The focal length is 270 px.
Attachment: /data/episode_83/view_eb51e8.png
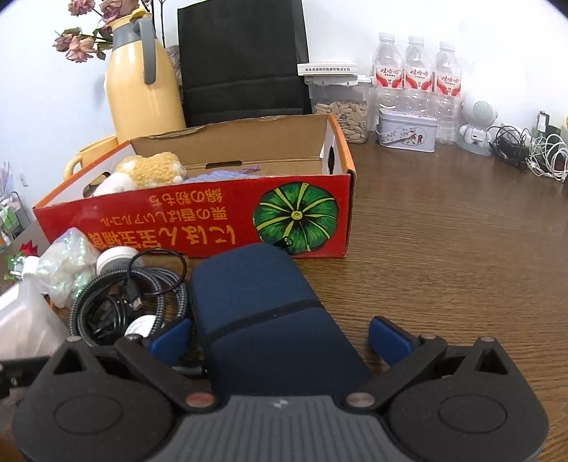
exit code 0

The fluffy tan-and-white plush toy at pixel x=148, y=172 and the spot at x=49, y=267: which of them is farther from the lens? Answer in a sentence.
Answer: It would be the fluffy tan-and-white plush toy at pixel x=148, y=172.
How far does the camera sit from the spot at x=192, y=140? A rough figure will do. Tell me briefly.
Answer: It's about 388 millimeters away.
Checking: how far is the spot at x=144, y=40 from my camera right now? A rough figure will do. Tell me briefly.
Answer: Its depth is about 312 millimeters.
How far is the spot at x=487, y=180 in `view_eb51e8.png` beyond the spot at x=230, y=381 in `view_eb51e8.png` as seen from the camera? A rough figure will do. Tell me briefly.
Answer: Just about 237 millimeters.
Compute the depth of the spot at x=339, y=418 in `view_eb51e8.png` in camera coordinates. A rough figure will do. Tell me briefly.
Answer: I'd say 46 millimeters.
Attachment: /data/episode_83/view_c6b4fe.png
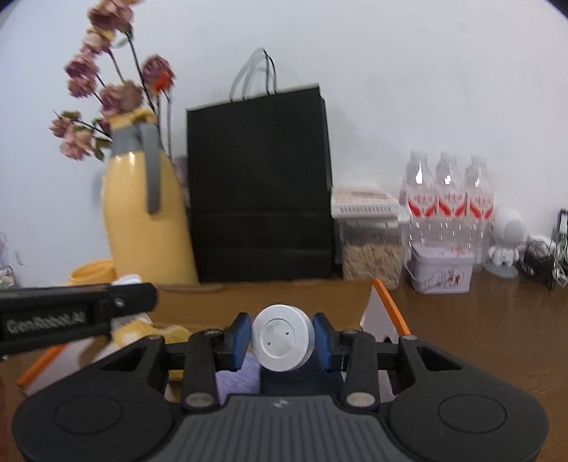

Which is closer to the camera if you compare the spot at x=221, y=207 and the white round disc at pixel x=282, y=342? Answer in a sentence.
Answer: The nearer one is the white round disc at pixel x=282, y=342.
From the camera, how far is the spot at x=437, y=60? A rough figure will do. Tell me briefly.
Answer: Roughly 401 millimeters.
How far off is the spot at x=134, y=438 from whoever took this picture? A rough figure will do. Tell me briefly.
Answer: Maybe 35 millimeters.
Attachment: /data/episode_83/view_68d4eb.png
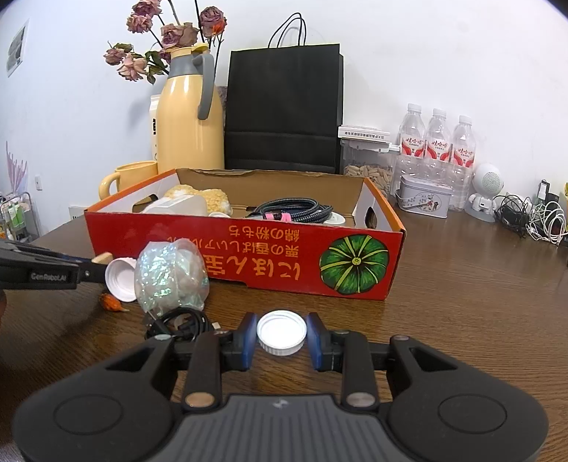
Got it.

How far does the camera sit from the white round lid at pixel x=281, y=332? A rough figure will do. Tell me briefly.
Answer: Depth: 124 millimeters.
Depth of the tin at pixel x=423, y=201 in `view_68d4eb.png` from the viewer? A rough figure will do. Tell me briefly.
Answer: 486 millimeters.
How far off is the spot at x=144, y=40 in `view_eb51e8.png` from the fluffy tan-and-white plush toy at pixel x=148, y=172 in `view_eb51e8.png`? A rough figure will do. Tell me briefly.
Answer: Best guess: 235 millimeters.
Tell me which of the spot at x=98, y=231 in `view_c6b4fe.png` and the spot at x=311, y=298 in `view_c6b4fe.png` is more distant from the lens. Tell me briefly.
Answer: It's the spot at x=98, y=231 in `view_c6b4fe.png`.
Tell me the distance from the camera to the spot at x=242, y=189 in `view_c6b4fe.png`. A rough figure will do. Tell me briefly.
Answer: Around 456 millimeters.
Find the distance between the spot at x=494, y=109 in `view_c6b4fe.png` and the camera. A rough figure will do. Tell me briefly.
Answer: Around 393 millimeters.
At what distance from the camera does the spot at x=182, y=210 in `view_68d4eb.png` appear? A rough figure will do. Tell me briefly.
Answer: Somewhere near 278 millimeters.
